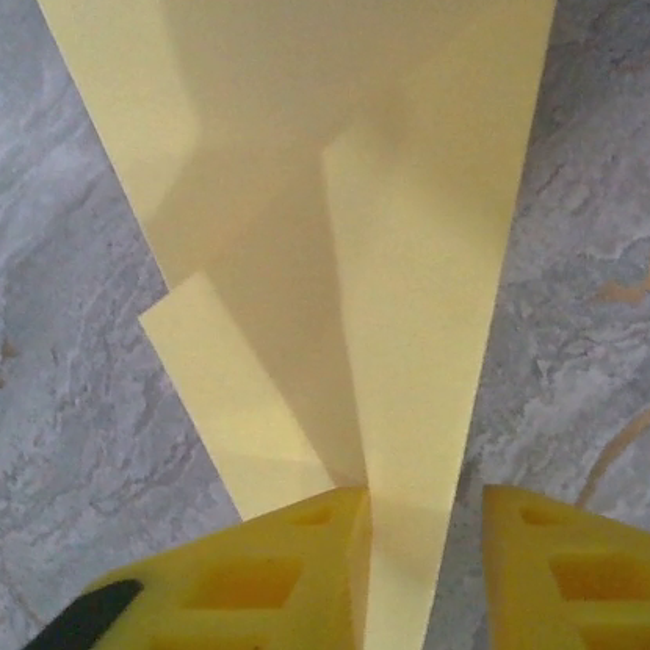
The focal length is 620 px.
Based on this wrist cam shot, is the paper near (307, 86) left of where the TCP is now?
Yes.
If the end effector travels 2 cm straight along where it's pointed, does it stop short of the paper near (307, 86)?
Yes.
